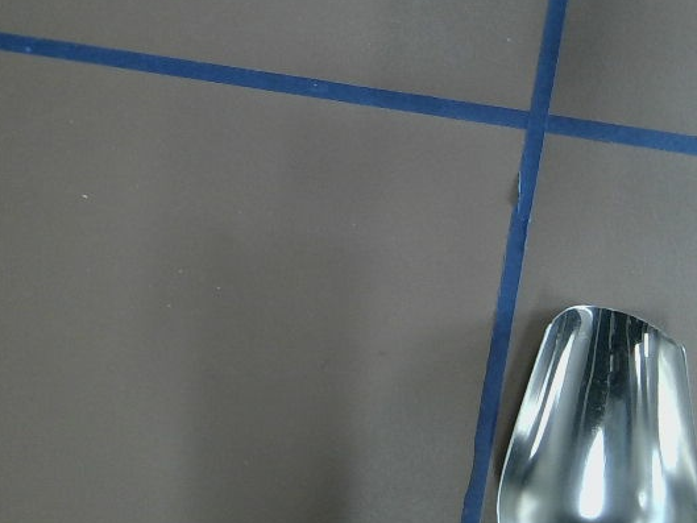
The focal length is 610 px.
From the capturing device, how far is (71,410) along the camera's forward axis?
34.8 centimetres

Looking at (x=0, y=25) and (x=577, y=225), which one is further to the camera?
(x=0, y=25)

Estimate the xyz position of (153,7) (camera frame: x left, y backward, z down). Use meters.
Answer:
(0.108, -0.340, -0.141)

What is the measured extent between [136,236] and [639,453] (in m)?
0.29

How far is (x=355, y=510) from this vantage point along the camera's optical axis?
33.5 centimetres

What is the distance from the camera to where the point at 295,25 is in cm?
33.3

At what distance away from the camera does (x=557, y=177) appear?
1.056 feet

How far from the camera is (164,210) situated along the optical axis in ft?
1.12

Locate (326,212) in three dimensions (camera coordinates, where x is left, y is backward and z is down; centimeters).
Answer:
(1.2, -33.3, -2.7)

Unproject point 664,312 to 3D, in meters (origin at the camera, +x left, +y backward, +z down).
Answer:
(-0.168, -0.318, 0.027)

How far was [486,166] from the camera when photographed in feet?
1.07

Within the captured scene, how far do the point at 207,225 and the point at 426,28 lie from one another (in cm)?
16.1

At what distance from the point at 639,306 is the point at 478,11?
18.0 cm

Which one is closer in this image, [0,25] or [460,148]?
[460,148]

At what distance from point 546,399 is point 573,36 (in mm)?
193

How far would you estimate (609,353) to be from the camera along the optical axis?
30.9cm

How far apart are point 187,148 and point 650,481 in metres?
0.30

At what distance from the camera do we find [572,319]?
31.4 cm

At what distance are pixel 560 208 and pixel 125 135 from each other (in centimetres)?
24.2

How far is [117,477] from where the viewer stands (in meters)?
0.35

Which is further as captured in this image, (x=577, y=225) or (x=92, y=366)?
(x=92, y=366)
